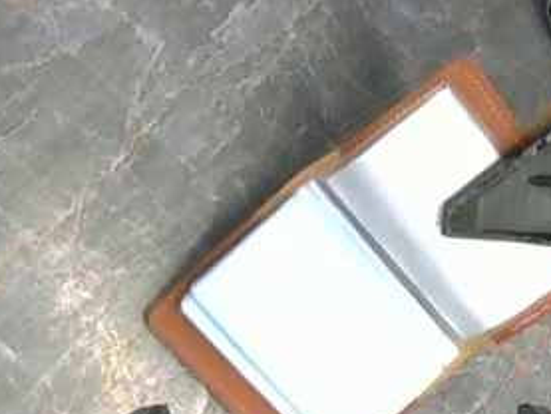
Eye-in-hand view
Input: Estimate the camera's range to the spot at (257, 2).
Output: 362 millimeters
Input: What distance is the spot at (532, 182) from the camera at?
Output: 309 millimeters
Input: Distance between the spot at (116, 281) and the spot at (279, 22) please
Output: 126 millimeters
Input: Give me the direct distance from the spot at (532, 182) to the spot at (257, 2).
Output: 133 millimeters
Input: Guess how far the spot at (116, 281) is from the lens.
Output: 324 millimeters
